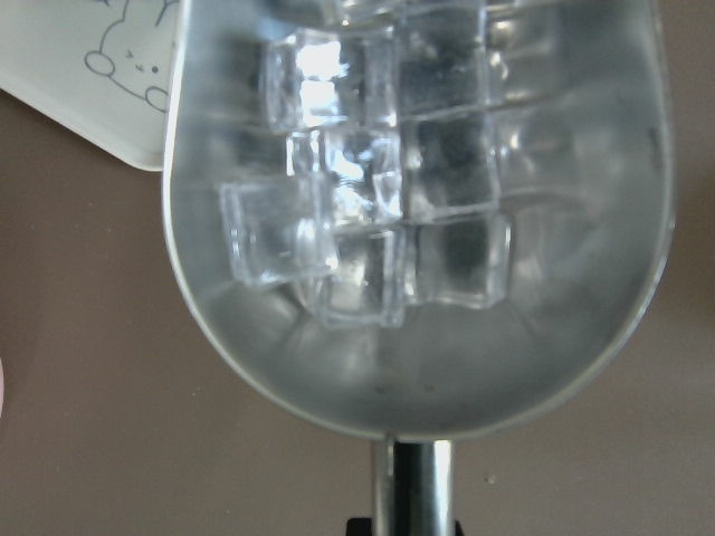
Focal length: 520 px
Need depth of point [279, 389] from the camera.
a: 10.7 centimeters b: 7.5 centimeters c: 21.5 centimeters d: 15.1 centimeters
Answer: d
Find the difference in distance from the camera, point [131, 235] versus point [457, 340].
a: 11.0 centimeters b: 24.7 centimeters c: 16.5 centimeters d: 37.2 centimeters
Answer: c
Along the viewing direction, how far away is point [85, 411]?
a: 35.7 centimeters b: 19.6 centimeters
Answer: a
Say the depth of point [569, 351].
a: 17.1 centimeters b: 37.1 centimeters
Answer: a
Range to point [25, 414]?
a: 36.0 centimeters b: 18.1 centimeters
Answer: a
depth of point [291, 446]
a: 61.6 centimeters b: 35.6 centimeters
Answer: b
